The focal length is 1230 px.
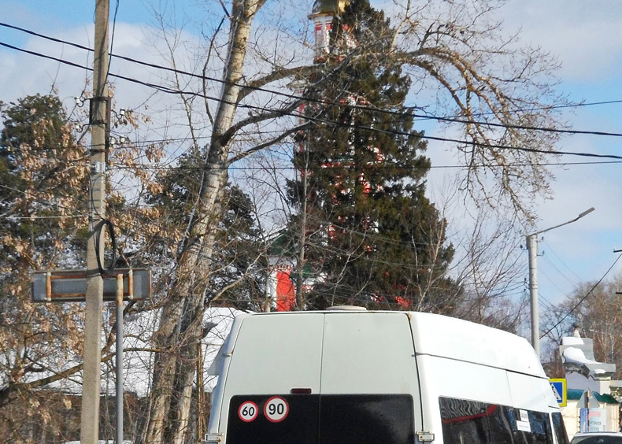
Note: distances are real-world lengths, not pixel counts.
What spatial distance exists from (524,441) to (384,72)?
21479 mm

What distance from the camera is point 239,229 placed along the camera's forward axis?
31530 mm

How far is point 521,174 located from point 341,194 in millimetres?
18920

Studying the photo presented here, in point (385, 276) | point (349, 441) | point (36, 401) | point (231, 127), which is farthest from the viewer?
point (385, 276)

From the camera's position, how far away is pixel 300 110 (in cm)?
2842

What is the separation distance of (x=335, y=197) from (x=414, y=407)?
3675 centimetres

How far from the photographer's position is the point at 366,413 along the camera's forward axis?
8.77m

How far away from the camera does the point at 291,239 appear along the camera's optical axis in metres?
33.7

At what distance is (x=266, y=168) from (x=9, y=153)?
1038 centimetres

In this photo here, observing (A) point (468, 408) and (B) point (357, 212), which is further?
(B) point (357, 212)

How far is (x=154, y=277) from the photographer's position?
25.7 m

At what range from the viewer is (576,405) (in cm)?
6710

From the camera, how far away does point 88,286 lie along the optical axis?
56.3 ft

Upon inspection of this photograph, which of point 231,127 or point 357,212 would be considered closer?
point 231,127

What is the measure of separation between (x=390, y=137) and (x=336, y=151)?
374 centimetres

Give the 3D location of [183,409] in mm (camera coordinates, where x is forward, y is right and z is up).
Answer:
(26179, -2696, -3988)

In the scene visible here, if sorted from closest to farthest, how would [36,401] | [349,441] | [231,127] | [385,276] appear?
[349,441] < [36,401] < [231,127] < [385,276]

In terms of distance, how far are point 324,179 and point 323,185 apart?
9.6 inches

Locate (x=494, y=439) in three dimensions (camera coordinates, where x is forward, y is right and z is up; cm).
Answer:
(950, 144, -171)

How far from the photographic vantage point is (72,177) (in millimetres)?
22658

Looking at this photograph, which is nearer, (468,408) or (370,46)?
(468,408)

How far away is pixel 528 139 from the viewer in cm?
2731

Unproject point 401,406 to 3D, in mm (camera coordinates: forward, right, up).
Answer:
(8690, 641, -1316)
